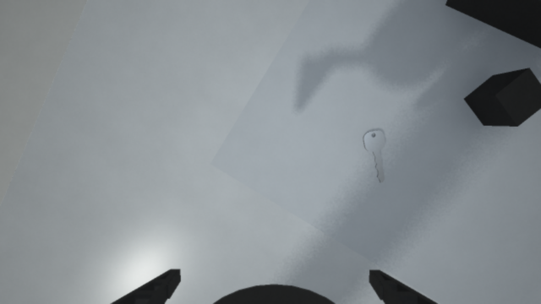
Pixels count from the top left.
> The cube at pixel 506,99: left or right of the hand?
right
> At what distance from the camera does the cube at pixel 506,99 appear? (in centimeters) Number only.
20.6
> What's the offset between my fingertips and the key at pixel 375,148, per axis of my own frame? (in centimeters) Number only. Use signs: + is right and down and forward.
+9.7, -5.8, +11.8
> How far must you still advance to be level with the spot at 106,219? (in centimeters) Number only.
11.9
